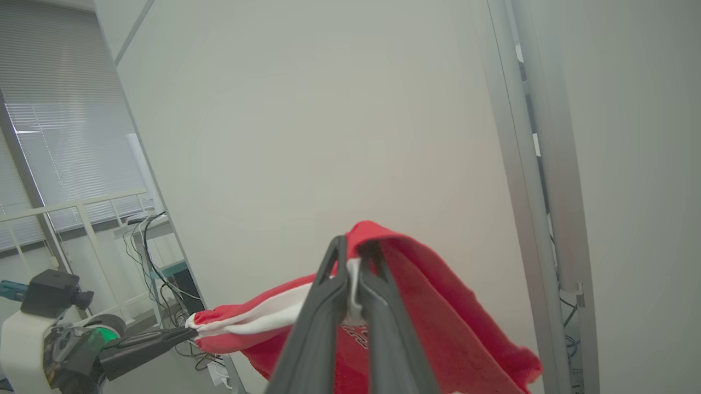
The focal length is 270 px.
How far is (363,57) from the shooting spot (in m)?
0.337

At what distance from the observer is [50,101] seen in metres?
1.711

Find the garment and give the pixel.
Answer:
(438, 323)

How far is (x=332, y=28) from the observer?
0.348 meters

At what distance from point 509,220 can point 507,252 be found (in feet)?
0.136

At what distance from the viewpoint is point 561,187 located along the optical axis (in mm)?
281

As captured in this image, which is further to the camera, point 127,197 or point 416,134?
point 127,197

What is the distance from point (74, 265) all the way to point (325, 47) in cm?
248.5

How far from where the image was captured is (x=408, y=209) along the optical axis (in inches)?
14.51

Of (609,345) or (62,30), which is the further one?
(62,30)

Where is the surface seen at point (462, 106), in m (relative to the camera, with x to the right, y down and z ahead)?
(0.124, -0.124, 0.295)

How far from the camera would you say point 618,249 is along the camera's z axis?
27.8 centimetres

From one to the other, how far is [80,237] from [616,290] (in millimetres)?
2739

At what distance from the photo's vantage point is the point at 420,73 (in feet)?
1.007

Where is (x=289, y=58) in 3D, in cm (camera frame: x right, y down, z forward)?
(-9.0, -23.8, 39.6)

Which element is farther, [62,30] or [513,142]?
[62,30]

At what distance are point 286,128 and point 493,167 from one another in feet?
1.034

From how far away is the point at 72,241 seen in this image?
1.834m
